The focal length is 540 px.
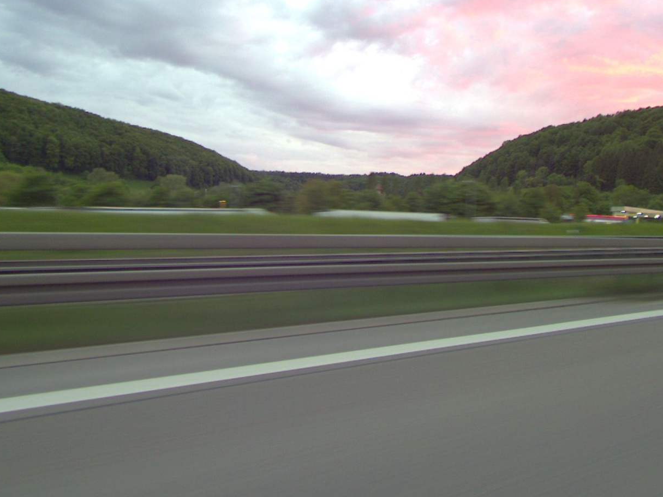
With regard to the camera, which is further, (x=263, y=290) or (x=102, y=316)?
(x=263, y=290)

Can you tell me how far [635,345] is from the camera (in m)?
7.48

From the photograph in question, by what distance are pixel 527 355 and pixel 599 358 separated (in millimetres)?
793

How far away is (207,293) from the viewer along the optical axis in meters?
6.51

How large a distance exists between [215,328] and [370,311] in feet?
7.84

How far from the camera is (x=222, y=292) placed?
660cm

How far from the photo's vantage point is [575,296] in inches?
426

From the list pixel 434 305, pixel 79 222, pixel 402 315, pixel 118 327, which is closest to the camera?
pixel 118 327

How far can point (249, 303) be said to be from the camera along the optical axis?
26.5ft

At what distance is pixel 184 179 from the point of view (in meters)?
37.3

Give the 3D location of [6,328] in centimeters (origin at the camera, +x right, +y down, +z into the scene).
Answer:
(-360, 85, 571)

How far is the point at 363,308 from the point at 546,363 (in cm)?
263

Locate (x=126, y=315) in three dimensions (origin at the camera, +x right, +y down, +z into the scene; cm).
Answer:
(-273, 85, 698)

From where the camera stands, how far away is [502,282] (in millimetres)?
9683

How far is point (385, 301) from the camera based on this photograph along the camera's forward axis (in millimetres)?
8625

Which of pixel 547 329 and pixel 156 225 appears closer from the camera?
pixel 547 329

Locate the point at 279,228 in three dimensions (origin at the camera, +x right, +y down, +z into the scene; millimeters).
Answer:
(-3241, -1181, 32613)

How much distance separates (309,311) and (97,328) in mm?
2922

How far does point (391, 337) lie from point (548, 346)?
6.38 ft

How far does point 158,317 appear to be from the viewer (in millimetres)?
6736

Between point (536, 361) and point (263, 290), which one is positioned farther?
point (263, 290)

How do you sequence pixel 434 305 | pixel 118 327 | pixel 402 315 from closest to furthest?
pixel 118 327 → pixel 402 315 → pixel 434 305

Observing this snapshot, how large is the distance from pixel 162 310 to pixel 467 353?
385 cm
